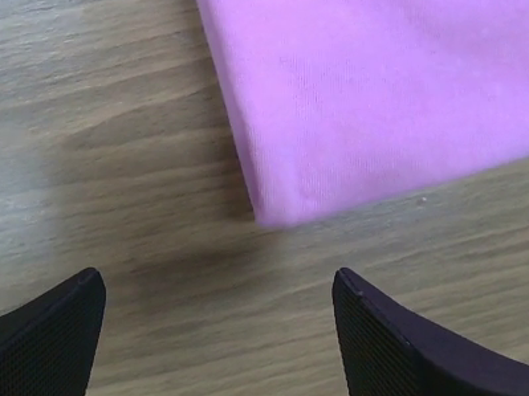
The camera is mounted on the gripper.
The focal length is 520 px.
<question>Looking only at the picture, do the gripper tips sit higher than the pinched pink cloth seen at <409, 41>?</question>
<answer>no</answer>
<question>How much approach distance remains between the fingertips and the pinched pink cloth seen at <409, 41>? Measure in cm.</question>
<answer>6.2</answer>
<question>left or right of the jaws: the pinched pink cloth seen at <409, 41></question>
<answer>right</answer>
